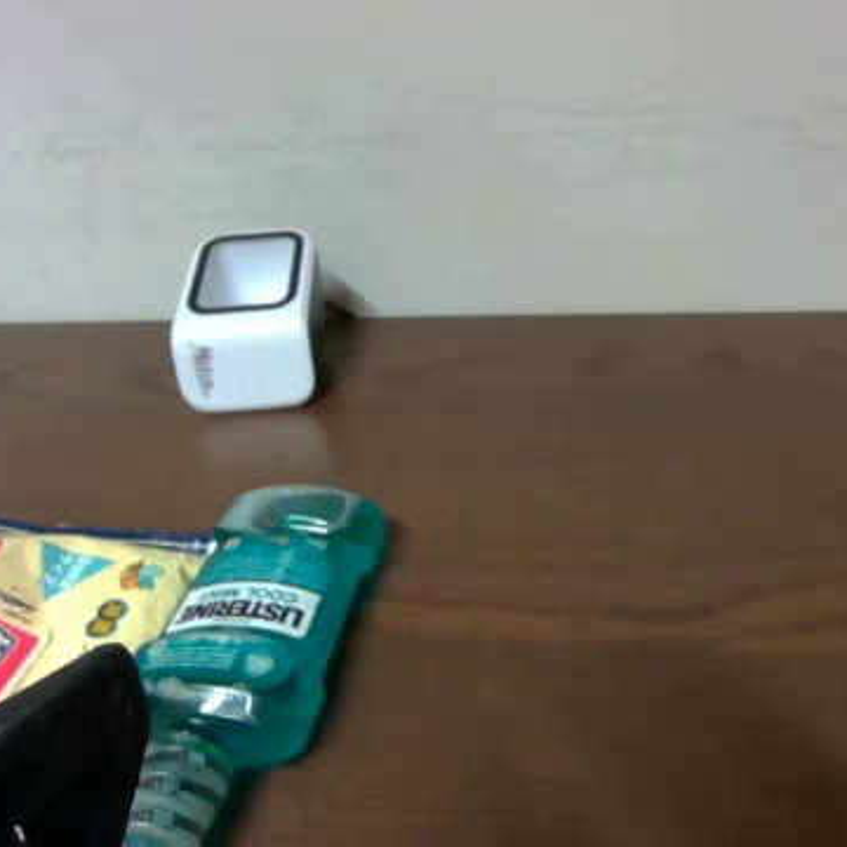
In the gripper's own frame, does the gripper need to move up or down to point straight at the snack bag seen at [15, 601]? down
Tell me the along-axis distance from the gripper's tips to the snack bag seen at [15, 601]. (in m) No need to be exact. about 0.17 metres
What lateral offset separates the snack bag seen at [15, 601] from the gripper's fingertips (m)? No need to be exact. left 0.20 metres
